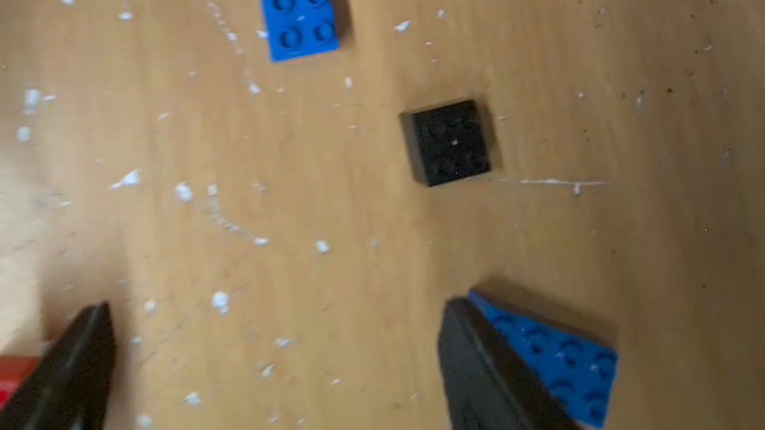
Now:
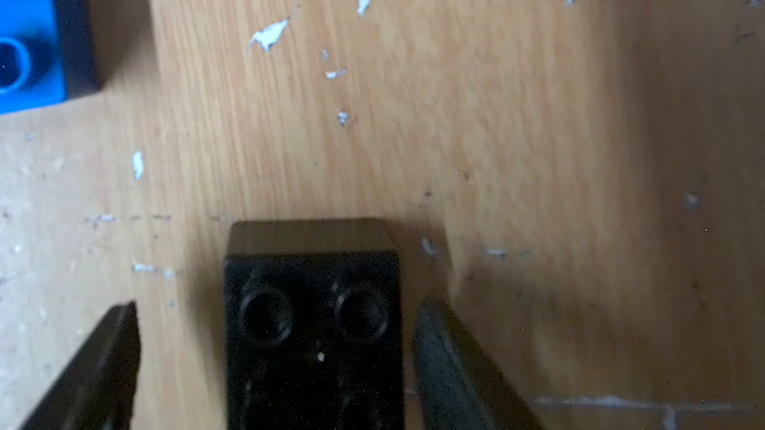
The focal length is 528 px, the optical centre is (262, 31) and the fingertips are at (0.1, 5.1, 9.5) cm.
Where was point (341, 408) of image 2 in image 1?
[458, 161]
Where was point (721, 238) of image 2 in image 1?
[593, 111]
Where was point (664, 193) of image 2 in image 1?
[570, 92]
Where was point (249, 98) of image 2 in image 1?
[394, 53]
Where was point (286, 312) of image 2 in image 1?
[442, 127]
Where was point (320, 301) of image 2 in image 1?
[452, 123]
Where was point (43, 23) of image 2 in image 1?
[330, 18]
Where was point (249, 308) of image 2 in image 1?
[428, 127]
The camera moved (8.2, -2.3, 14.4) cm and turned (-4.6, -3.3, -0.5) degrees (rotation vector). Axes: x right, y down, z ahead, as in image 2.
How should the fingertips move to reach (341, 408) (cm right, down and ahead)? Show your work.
Same point in image 1: (458, 161)
Lens distortion: small
With the camera's turn undone = (458, 161) rotated by (4.6, 3.3, 0.5) degrees = (489, 121)
Disparity in y = 121 − 408 = -287 px
Pixels from centre = 121 − 31 = 90 px
Depth = (focal length × move down − pixels from centre × move ahead) ÷ disparity = (528 × (-2.3) − 90 × 14.4) ÷ (-287) = (-1214.4 − 1296) ÷ (-287) = -2510.4 ÷ (-287) = 8.7 cm
Right of the camera ≈ 1.3 cm
Down from the camera ≈ 5.8 cm
From the fingertips = (right, down, depth) − fingertips = (1.3, 5.8, 8.7) − (0.1, 5.1, 9.5) = (1.2, 0.7, -0.8) cm
Between the fingers? yes
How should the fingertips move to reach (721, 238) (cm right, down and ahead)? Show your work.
Same point in image 1: (593, 111)
Lens distortion: small
With the camera's turn undone = (593, 111) rotated by (4.6, 3.3, 0.5) degrees = (633, 73)
Disparity in y = 73 − 238 = -165 px
Pixels from centre = 73 − 31 = 42 px
Depth = (focal length × move down − pixels from centre × move ahead) ÷ disparity = (528 × (-2.3) − 42 × 14.4) ÷ (-165) = (-1214.4 − 604.8) ÷ (-165) = -1819.2 ÷ (-165) = 11.0 cm
Right of the camera ≈ 9.6 cm
Down from the camera ≈ 4.1 cm
From the fingertips = (right, down, depth) − fingertips = (9.6, 4.1, 11.0) − (0.1, 5.1, 9.5) = (9.5, -1.0, 1.5) cm
Between the fingers? no
